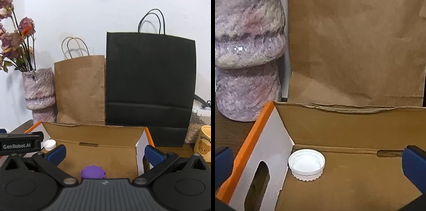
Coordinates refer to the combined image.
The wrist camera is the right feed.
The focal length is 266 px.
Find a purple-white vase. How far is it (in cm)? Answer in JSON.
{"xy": [239, 37], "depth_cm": 33.4}
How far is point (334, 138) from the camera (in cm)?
33.3
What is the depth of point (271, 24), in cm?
35.5
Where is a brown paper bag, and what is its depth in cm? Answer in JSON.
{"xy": [356, 23], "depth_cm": 35.7}
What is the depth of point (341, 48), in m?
0.374
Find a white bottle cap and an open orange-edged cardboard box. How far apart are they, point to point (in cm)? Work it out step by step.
White bottle cap: pixel (306, 163), depth ≈ 29.7 cm
Open orange-edged cardboard box: pixel (391, 126), depth ≈ 31.7 cm
Offset in the image plane ≈ 11.1 cm
Depth offset = 31.7 - 29.7 = 2.0 cm
Total distance = √(offset in the image plane² + depth offset²) = √(11.1² + 2.0²) = 11.3 cm
